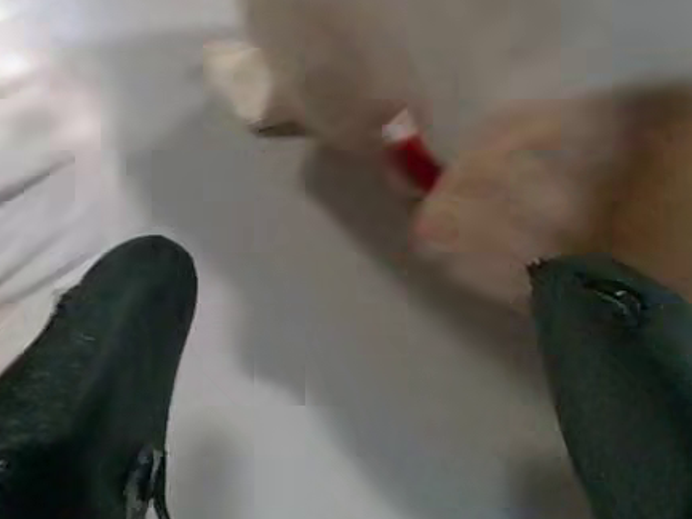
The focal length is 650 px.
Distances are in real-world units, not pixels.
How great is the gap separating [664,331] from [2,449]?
0.225 feet

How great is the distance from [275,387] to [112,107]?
7.93 inches

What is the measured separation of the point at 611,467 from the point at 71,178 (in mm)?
233

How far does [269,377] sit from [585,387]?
0.530 feet

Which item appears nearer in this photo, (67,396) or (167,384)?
(67,396)

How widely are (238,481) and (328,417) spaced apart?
0.038 m

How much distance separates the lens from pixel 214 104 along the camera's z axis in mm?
370

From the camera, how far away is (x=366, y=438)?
0.730ft

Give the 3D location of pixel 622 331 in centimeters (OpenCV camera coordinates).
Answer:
(3.2, 0.8, 7.8)

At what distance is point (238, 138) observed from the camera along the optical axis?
0.349 meters

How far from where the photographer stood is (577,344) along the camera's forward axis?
8.7 cm

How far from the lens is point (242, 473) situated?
0.676 feet

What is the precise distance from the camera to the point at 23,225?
0.738 ft

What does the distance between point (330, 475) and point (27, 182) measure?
149mm

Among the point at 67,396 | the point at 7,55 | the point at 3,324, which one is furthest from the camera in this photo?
the point at 7,55

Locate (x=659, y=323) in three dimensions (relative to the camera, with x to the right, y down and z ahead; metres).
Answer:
(0.036, 0.007, 0.077)

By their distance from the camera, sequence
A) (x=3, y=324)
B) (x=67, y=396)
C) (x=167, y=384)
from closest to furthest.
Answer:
1. (x=67, y=396)
2. (x=167, y=384)
3. (x=3, y=324)

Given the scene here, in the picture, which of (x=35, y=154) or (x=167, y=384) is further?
(x=35, y=154)

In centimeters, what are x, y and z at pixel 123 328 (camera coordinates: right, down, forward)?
(-2.4, 0.8, 7.1)

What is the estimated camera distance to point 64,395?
0.202 ft

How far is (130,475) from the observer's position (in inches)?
2.81

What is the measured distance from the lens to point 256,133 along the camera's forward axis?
355 mm
